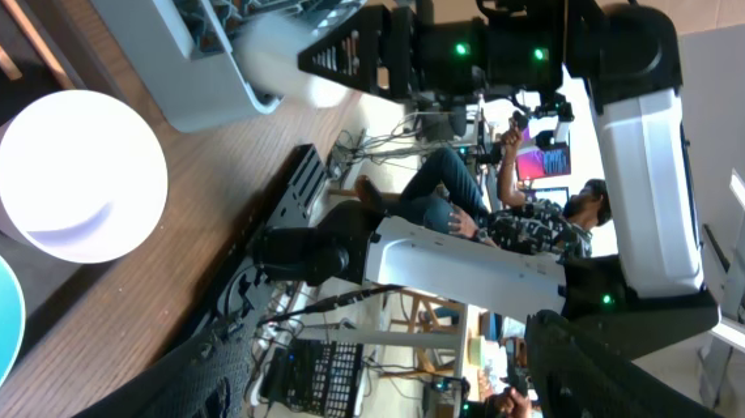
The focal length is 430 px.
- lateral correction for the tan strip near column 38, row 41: Left.
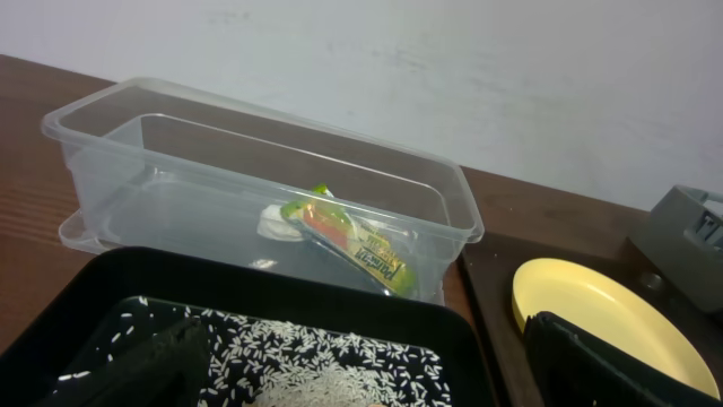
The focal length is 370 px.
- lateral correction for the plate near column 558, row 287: Right.
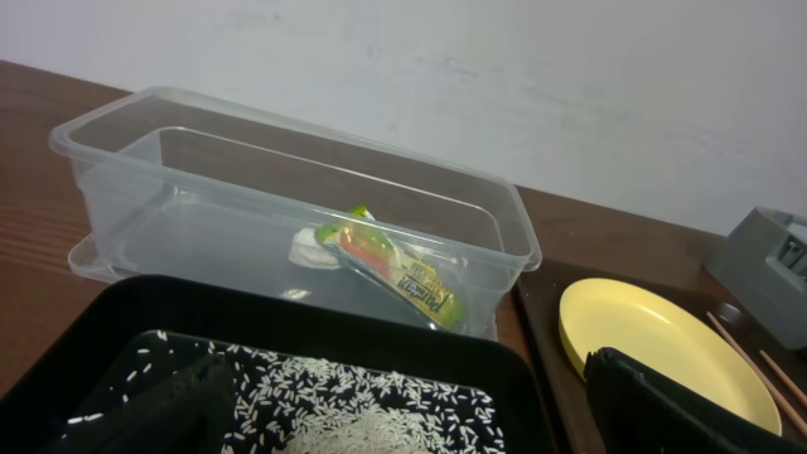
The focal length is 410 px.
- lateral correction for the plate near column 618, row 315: Right.
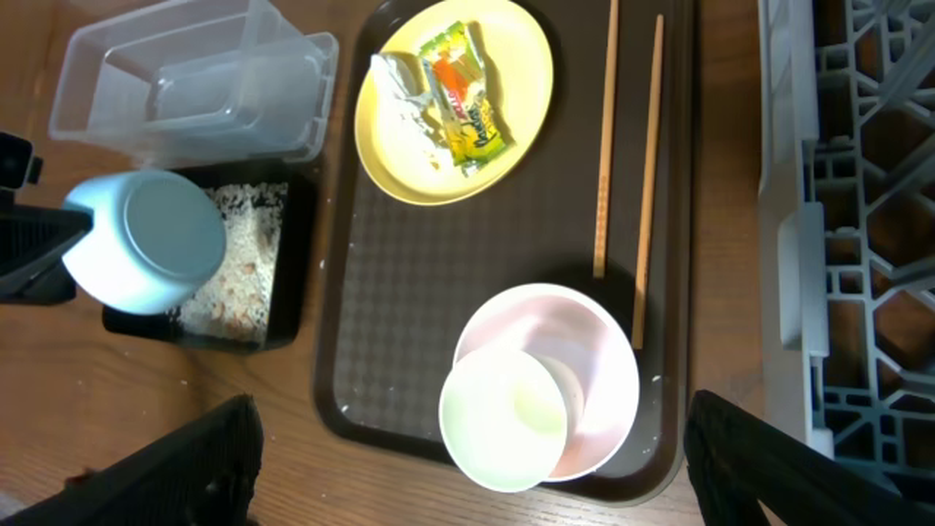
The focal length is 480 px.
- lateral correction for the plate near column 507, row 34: Right.
